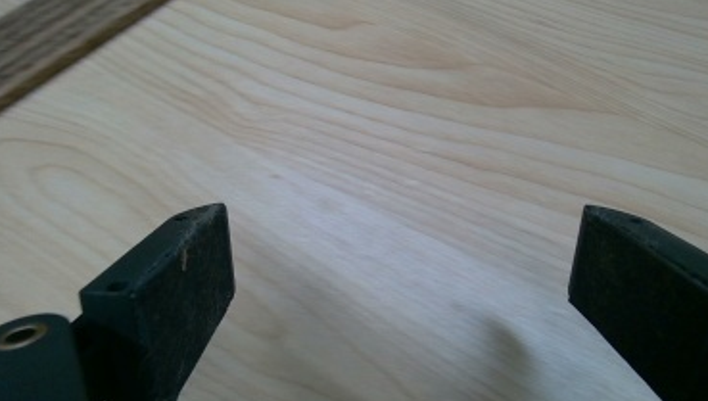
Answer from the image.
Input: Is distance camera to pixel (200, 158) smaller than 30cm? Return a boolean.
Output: True
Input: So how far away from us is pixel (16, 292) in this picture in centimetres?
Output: 12.1cm
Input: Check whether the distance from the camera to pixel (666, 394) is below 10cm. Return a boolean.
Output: True
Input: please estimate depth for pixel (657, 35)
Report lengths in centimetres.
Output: 18.6cm
